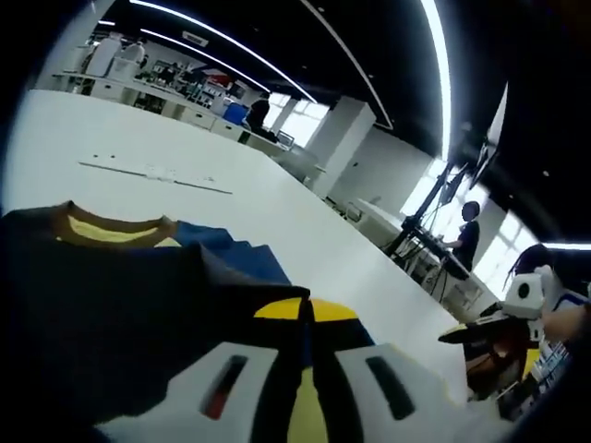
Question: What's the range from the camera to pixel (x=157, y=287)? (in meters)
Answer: 0.104 m.

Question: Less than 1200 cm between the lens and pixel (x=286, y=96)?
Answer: Yes.

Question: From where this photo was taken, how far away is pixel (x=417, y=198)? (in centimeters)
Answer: 405.3 cm.

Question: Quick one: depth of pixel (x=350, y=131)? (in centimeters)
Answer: 396.6 cm.

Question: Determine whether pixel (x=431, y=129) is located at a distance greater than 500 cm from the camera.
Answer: No.

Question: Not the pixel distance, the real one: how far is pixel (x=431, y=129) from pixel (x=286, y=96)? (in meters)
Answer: 4.779 m.

